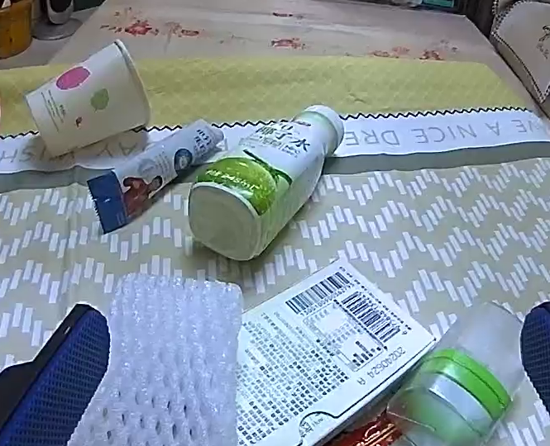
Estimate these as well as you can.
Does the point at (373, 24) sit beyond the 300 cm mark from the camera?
No.
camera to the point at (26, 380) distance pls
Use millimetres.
Roughly 84 mm from the viewpoint.
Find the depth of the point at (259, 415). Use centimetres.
21 cm, roughly.
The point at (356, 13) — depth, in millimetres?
2196 mm.
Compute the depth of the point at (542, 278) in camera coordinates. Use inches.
Looks like 13 in.
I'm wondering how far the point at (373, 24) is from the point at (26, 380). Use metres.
It comes to 2.28 m.
